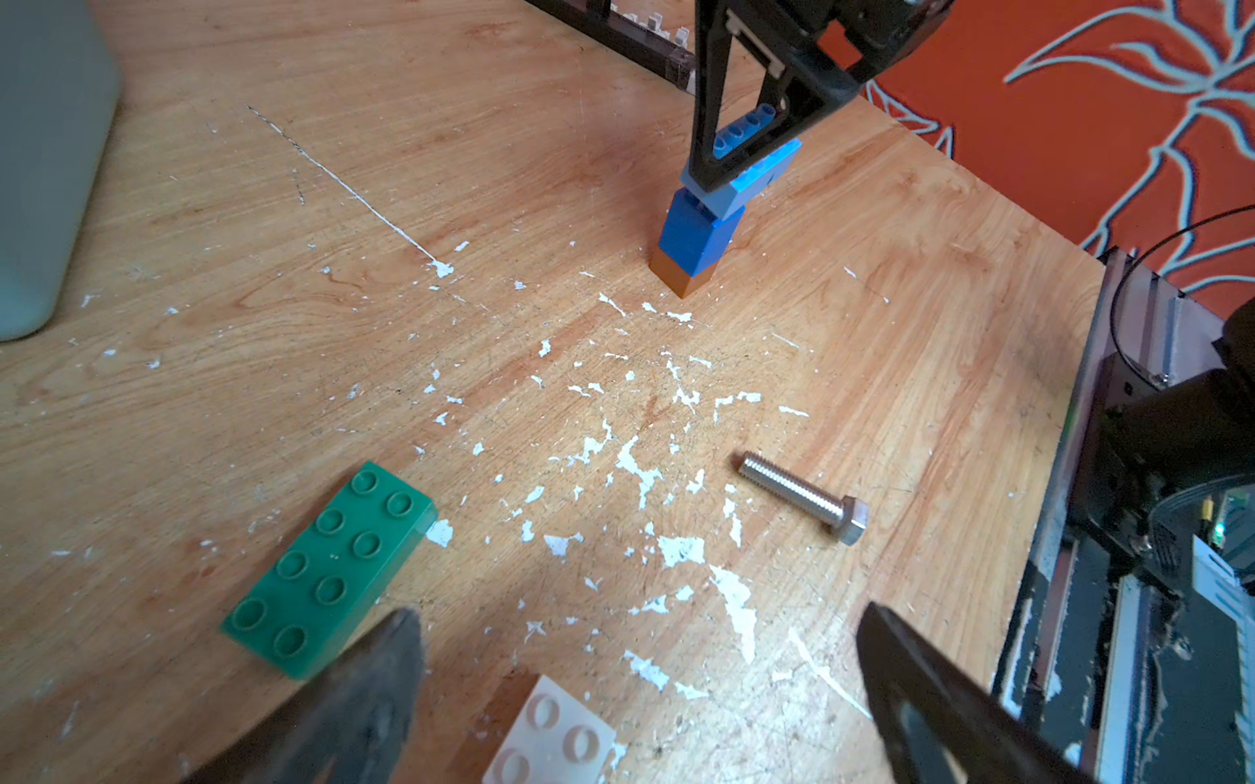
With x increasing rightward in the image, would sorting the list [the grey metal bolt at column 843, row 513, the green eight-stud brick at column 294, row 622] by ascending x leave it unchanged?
No.
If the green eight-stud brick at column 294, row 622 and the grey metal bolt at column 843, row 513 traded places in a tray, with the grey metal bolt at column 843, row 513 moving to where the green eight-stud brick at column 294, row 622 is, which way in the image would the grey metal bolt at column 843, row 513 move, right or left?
Left.
